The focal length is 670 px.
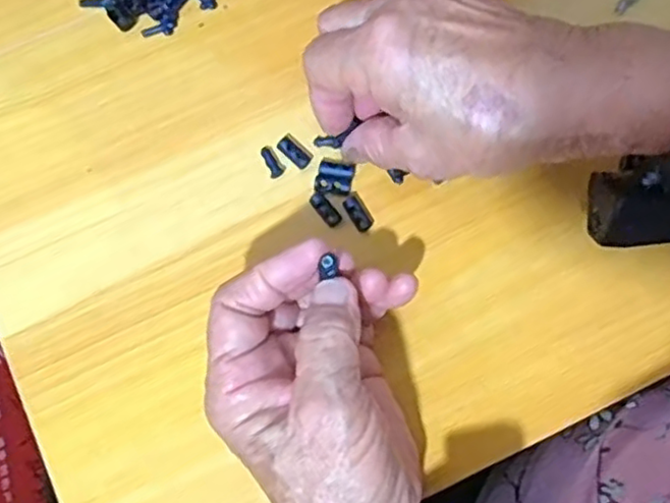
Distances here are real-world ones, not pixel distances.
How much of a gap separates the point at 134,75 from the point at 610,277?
268 mm

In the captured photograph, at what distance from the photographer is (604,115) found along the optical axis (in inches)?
9.72

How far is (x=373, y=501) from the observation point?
0.847 ft

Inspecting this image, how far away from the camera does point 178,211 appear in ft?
1.142

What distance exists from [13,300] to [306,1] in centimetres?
21.8

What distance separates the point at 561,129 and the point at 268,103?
16.2 cm

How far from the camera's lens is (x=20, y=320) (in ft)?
1.120

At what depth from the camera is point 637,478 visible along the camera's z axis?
282 mm

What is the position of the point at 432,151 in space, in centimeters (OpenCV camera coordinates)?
(4.1, -4.2, 27.8)

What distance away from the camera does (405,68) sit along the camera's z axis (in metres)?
0.259

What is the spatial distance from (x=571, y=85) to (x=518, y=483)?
8.45 inches

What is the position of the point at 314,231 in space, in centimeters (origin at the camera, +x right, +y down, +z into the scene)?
(-1.0, -1.0, 34.2)

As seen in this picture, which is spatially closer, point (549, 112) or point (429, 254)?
point (549, 112)

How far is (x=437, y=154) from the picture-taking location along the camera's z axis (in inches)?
10.92

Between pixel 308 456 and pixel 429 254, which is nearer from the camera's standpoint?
pixel 308 456

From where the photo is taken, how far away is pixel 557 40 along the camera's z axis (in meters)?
0.261

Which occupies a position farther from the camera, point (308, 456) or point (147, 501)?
point (147, 501)

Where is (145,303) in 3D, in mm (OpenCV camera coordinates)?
(-96, 26, 345)

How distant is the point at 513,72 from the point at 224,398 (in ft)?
0.565

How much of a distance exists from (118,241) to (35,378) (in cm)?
7.7

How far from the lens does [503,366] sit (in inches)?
13.22
